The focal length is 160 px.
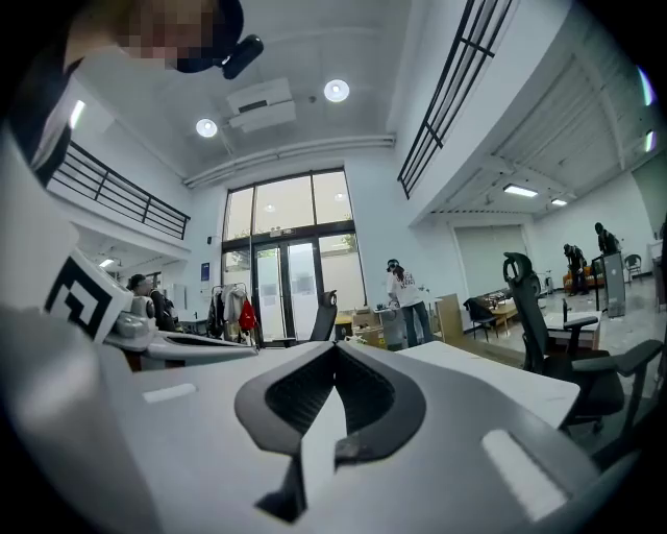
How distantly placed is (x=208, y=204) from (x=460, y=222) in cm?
651.4

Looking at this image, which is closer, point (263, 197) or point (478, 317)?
point (478, 317)

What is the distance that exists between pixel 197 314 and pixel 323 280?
321.6cm

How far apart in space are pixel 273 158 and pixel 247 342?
4.290m

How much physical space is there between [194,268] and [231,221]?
5.177 ft

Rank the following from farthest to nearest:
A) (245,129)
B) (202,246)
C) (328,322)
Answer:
1. (202,246)
2. (245,129)
3. (328,322)

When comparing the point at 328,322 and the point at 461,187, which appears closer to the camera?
the point at 328,322

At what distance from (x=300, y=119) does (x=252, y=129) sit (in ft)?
3.898

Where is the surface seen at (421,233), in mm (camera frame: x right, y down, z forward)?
(1843, -668, 3091)

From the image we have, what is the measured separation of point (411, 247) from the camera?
3059 millimetres

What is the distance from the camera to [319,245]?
11.529 ft

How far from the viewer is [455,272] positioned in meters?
2.879

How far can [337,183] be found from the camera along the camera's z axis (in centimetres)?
378.5

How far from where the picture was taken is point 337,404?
0.380 meters

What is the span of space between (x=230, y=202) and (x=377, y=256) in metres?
4.231

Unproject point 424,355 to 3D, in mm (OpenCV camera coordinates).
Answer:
(415, 422, 614)

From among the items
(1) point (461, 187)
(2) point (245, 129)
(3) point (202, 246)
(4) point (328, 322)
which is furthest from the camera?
(3) point (202, 246)

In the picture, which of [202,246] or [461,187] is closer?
[461,187]

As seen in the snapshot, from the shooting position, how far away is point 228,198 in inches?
151.64

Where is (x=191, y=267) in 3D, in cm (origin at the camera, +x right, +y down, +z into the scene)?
(-372.8, 8.4, 323.1)

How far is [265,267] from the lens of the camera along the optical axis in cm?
344.0

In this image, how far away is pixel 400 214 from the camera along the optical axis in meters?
3.202

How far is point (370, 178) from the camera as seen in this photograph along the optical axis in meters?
3.436
